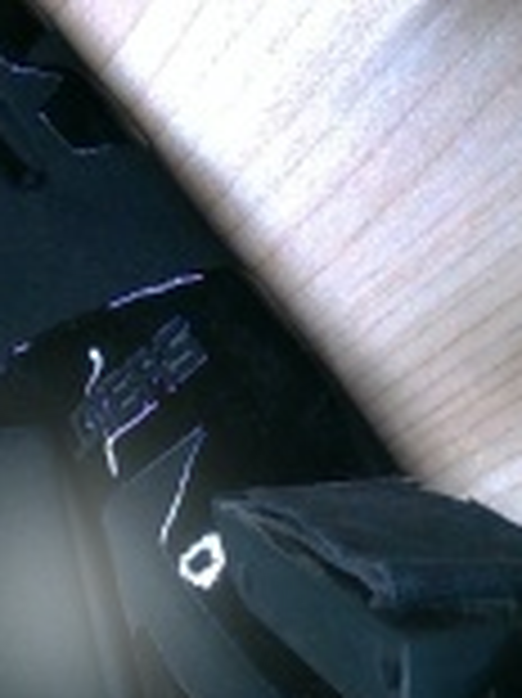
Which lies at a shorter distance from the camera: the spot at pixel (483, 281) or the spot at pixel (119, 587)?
spot at pixel (483, 281)

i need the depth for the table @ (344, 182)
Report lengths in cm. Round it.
13

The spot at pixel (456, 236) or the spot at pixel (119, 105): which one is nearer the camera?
spot at pixel (456, 236)

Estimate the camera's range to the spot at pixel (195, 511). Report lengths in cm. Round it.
13

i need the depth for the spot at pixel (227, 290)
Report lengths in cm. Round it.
14

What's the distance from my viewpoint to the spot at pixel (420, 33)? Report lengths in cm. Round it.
12

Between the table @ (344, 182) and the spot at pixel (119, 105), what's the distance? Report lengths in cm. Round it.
4

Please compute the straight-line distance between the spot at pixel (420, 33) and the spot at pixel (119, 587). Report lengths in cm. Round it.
9

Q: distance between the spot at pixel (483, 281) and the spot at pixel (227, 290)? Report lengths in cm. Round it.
4

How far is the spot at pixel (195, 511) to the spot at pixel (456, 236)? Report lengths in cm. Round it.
5

